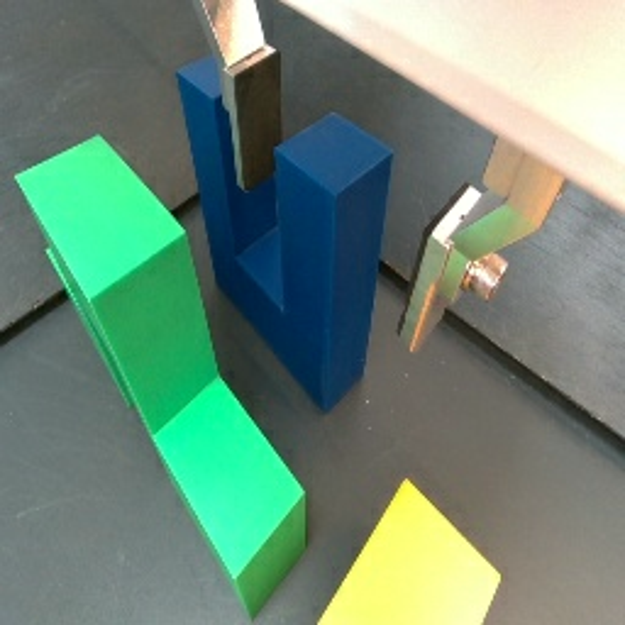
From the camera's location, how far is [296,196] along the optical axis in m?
0.137

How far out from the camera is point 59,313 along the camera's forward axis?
23.0 cm

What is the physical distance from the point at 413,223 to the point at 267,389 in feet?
0.377

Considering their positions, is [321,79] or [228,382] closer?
[228,382]

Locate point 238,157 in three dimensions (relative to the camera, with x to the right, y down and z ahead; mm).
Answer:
(-29, -52, 167)

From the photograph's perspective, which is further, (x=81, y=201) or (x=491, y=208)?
(x=81, y=201)

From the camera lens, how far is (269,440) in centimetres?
18.8

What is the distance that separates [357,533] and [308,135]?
12.5 centimetres

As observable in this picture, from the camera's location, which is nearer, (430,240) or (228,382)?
(430,240)

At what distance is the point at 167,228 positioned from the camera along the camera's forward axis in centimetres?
11.3

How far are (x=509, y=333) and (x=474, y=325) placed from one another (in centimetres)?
1.7

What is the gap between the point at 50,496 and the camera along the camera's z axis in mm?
173

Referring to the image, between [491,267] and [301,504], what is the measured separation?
0.084 metres

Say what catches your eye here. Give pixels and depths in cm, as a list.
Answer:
- green block (152, 343): 12.0 cm

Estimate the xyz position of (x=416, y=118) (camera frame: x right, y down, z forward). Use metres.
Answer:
(0.068, -0.091, 0.235)

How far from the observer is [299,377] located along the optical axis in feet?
0.657

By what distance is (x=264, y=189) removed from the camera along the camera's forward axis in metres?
0.198

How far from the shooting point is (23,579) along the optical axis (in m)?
0.156
